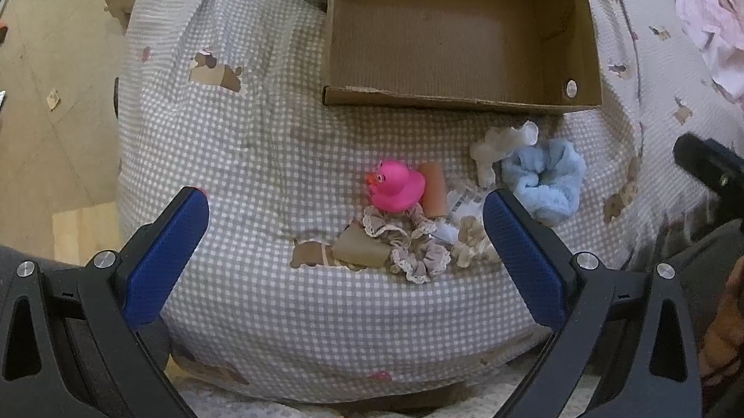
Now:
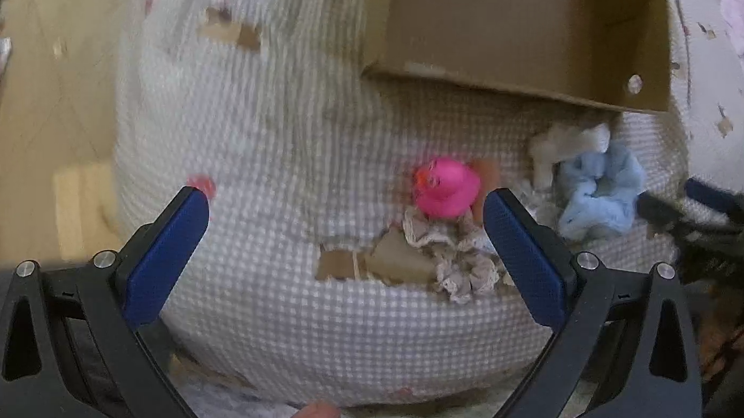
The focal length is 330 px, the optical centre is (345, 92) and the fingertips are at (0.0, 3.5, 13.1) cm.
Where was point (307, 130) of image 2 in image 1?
[279, 147]
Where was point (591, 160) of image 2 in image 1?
[528, 155]
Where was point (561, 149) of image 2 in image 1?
[498, 149]
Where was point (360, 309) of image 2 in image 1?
[330, 290]
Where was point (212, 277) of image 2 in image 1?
[205, 267]
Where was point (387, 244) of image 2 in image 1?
[349, 236]
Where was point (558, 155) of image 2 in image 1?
[497, 154]
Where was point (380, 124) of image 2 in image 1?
[337, 140]
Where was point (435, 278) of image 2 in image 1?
[392, 261]
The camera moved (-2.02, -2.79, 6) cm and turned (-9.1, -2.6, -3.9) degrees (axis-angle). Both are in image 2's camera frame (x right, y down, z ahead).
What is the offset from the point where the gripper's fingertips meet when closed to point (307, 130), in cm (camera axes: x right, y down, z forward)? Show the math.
Same point in image 1: (279, 147)
Lens distortion: small
Corrected for the turn = (279, 147) rotated by (9.1, 2.6, 3.9) degrees = (293, 90)
Shift in y = 90 - 130 = -40 px
Pixels from centre = 90 - 92 = -2 px
Depth = (focal length * move down - pixels from centre * move ahead) / shift = (330 * (-2.79) - (-2) * 6) / (-40) = (-920.7 - (-12)) / (-40) = -908.7 / (-40) = 22.7 cm
Right of the camera = (x - centre x) * depth / focal length = (307 - 345) * 22.7 / 330 = -2.6 cm
Down from the camera = (y - centre y) * depth / focal length = (130 - 92) * 22.7 / 330 = 2.6 cm
Offset = (right, down, depth) - fingertips = (-2.6, 2.6, 22.7) - (0.0, 3.5, 13.1) = (-2.6, -0.9, 9.6) cm
Between the fingers? no
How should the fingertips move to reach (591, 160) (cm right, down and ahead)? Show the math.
Same point in image 1: (528, 155)
Lens distortion: too large to triangulate
Depth by eye ~ 21.5 cm
Right of the camera ~ 20.5 cm
Down from the camera ~ 5.6 cm
Offset = (right, down, depth) - fingertips = (20.5, 5.6, 21.5) - (0.0, 3.5, 13.1) = (20.5, 2.1, 8.4) cm
Between the fingers? no
